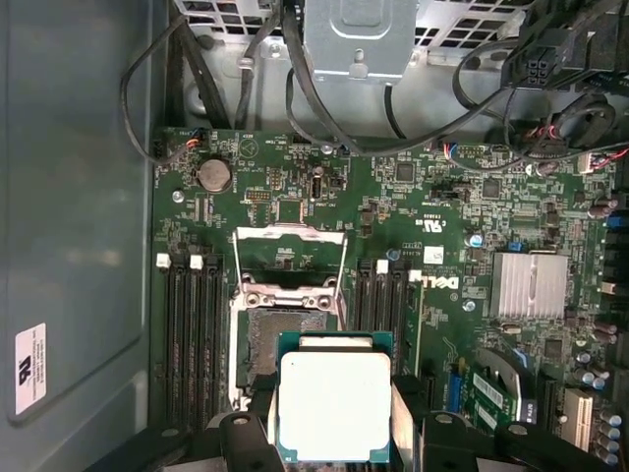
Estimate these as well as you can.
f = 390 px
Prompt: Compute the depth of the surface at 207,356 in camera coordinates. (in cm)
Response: The surface at 207,356 sits about 25.9 centimeters away.

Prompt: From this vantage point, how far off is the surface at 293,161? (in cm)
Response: About 25.4 centimeters.

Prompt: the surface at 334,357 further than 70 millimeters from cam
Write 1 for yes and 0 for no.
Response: 1

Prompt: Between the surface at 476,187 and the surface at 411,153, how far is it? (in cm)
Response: Approximately 4.9 centimeters.

